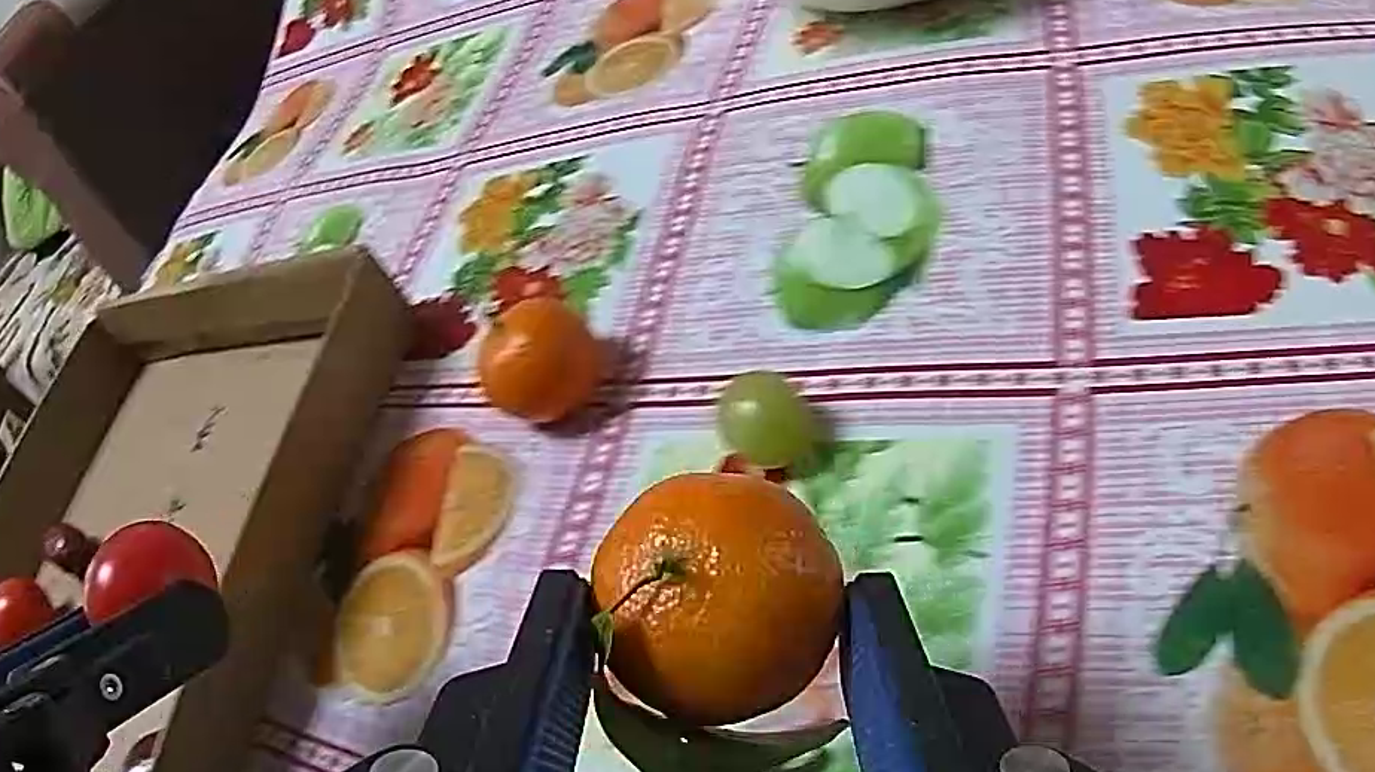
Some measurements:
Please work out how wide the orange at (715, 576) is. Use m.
0.031 m.
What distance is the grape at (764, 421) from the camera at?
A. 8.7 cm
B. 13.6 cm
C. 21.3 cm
C. 21.3 cm
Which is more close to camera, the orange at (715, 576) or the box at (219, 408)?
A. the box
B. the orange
B. the orange
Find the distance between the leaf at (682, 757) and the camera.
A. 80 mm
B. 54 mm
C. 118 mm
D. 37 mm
C. 118 mm
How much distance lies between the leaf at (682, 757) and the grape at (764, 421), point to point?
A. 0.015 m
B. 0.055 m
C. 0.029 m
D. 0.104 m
D. 0.104 m
